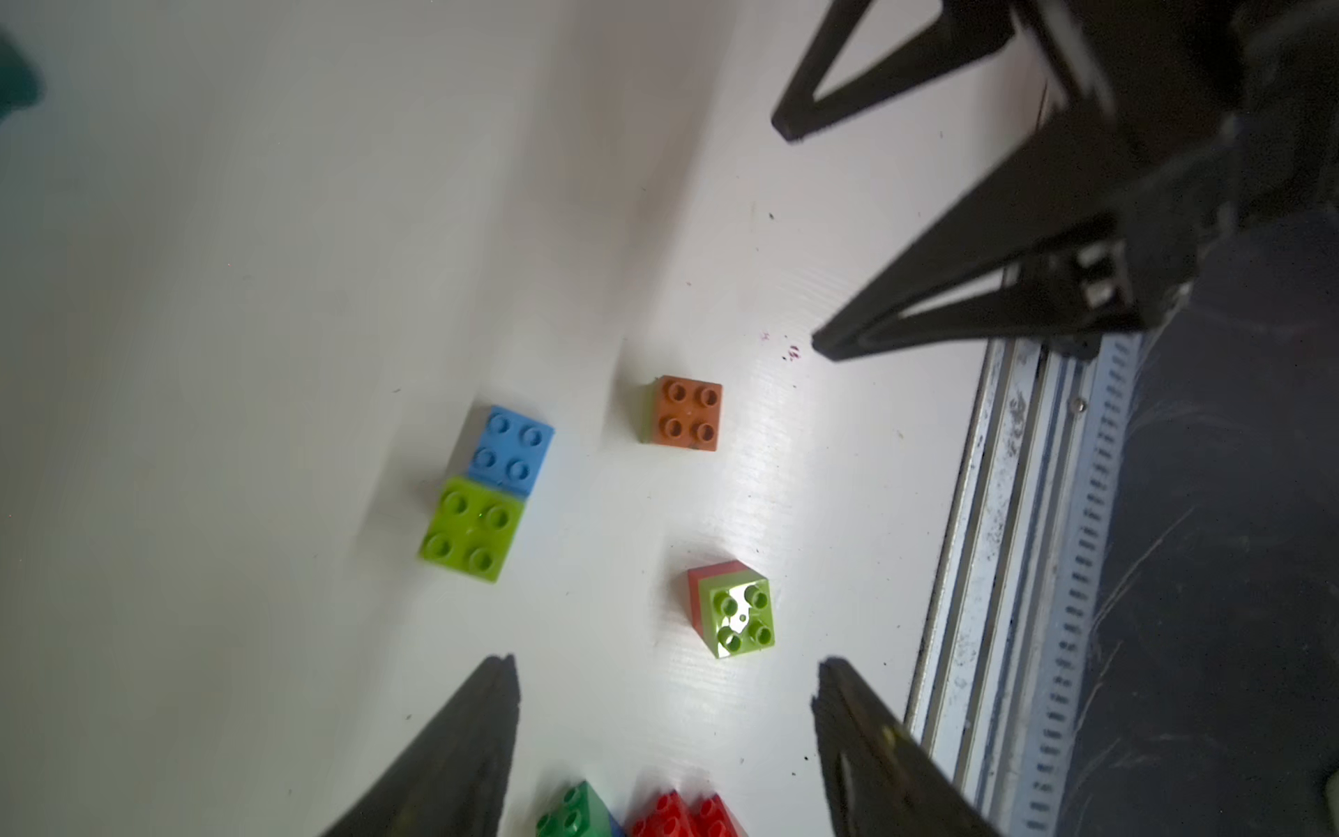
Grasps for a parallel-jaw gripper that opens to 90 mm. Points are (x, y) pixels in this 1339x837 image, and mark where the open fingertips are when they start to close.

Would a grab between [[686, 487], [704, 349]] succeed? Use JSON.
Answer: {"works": true}

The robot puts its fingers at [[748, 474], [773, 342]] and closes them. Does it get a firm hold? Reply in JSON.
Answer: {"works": false, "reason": "misses"}

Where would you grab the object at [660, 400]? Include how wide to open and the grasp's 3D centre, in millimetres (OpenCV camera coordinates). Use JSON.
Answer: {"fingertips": [[630, 409], [729, 419]], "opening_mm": 56, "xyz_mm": [8, -1, 257]}

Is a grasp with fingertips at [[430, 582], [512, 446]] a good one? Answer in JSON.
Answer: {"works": true}

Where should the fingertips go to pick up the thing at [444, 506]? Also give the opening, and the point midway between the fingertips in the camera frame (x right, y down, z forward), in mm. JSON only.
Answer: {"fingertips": [[423, 497], [540, 540]], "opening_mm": 53, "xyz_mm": [-81, 42, 207]}

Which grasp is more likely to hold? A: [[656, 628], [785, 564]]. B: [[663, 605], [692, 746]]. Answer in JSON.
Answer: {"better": "A", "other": "misses"}

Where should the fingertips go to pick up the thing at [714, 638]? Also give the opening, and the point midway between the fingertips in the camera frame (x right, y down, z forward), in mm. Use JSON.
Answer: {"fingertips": [[718, 529], [737, 668]], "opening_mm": 70, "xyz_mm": [33, 92, 252]}

